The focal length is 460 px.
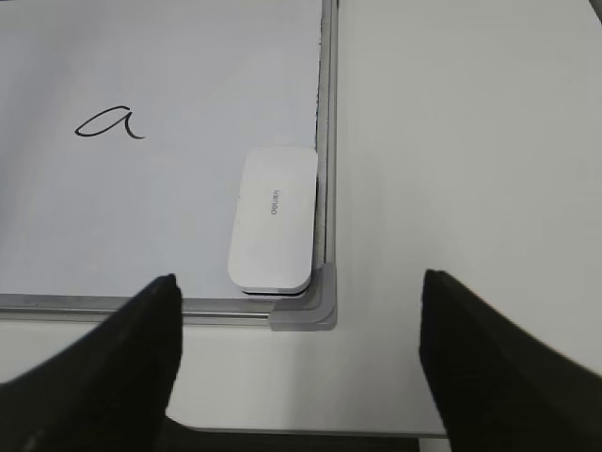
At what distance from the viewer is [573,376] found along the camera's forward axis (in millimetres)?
75

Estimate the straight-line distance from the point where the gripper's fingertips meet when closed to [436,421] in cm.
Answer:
22.4

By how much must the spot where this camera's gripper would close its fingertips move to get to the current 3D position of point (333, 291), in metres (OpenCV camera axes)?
(0.023, 0.035, 0.216)

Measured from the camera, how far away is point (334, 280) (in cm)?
34.3

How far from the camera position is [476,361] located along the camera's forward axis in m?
0.09

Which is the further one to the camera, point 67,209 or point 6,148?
point 6,148

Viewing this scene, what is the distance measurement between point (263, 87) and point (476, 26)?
0.25 m

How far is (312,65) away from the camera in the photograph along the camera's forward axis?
486 mm

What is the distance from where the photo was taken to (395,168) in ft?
1.35

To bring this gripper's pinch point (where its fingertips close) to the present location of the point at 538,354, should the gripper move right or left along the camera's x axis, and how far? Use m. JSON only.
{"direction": "right", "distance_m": 0.042}

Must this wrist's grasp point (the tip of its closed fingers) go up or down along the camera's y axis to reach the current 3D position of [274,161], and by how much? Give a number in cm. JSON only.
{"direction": "up", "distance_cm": 6.5}

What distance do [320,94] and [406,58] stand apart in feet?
0.35

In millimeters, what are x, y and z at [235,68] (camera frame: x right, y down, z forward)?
(-72, -150, 495)

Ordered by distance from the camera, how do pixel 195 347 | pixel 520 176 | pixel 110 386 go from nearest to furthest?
1. pixel 110 386
2. pixel 195 347
3. pixel 520 176

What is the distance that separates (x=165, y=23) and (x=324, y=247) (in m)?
0.36

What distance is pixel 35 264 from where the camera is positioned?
376 millimetres

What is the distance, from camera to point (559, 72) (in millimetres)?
461

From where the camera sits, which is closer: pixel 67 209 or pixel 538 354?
pixel 538 354

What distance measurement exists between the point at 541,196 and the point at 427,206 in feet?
0.30

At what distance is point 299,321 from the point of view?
0.33m

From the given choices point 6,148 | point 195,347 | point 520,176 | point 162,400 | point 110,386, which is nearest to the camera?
point 110,386

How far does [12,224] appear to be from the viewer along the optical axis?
1.314ft

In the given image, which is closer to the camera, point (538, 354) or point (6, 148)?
point (538, 354)

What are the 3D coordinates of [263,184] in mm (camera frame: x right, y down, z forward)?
(-32, -20, 379)

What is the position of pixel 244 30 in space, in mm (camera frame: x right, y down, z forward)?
(-68, -204, 532)

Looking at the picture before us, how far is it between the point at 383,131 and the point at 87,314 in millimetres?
294

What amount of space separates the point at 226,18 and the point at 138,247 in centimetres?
31.0
